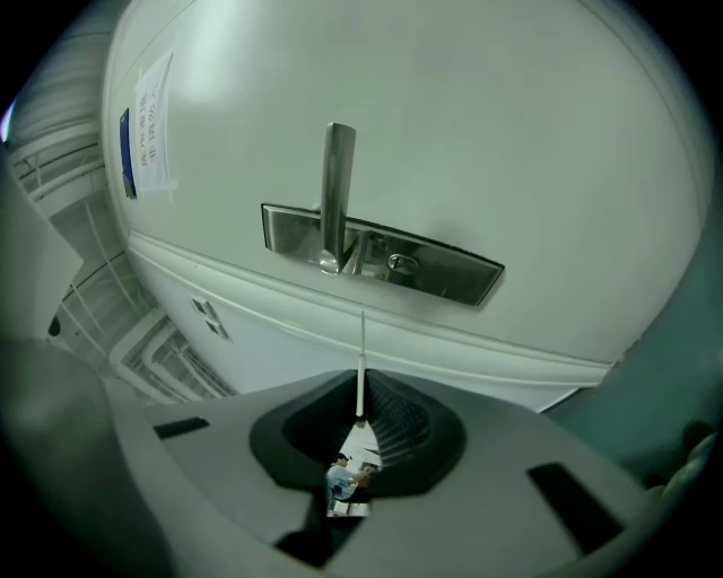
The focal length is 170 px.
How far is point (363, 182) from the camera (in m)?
0.16
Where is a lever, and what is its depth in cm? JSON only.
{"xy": [336, 193], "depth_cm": 11.7}
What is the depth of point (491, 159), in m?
0.12
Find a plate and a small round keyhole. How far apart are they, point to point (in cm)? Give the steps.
Plate: at (435, 265), depth ≈ 18.8 cm
Small round keyhole: at (395, 263), depth ≈ 19.7 cm
Difference across the image ≈ 4.5 cm
Depth difference = 19.7 - 18.8 = 0.9 cm
Distance = √(difference across the image² + depth difference²) = √(4.5² + 0.9²) = 4.6 cm
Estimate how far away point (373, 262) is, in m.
0.20
